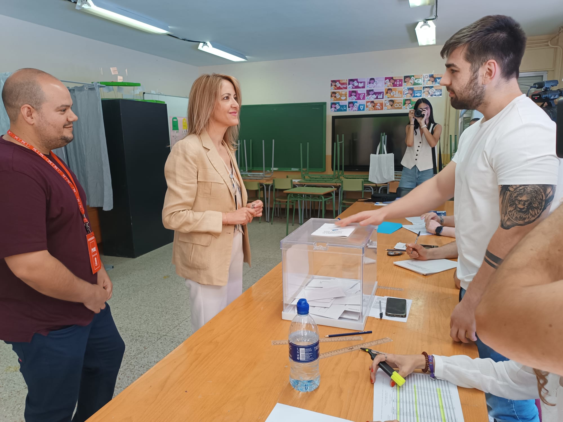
Is the transparent ballot box at pixel (330, 272)'s width under 0.26 m? Reply YES or NO.

NO

How long is the plastic water bottle at pixel (303, 350) at its longest point? Answer in a sentence.

At its longest, the plastic water bottle at pixel (303, 350) measures roughly 0.21 m.

How long is the lanyard badge at pixel (77, 195)? Answer in a sentence.

End to end, the lanyard badge at pixel (77, 195) spans about 0.52 m.

